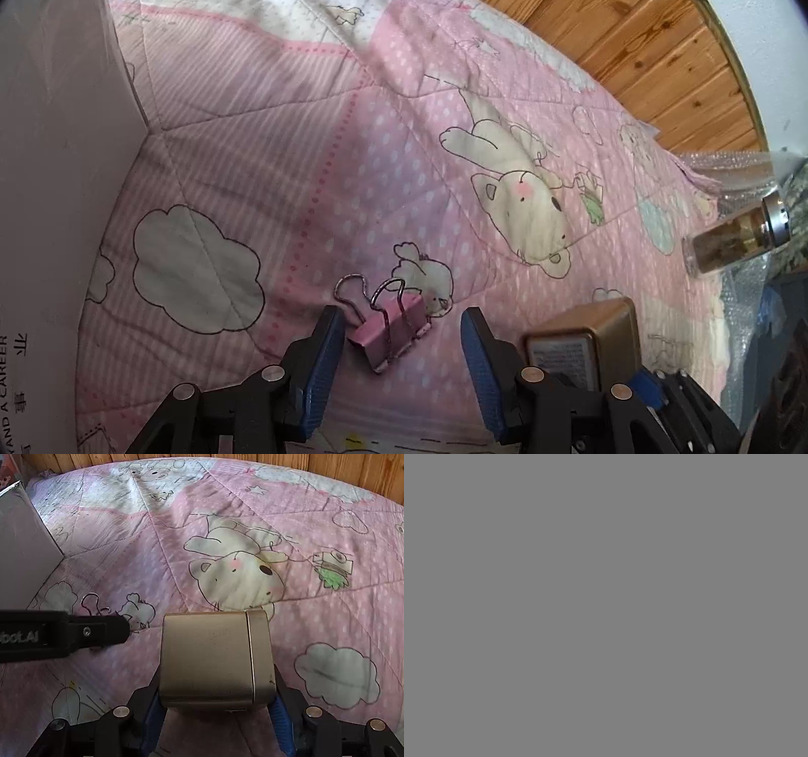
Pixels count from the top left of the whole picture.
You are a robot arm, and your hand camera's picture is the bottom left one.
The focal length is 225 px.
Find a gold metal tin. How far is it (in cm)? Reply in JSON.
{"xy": [216, 659], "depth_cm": 9.6}
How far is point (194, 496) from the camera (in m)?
0.262
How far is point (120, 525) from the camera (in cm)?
24.4
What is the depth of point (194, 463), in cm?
33.4
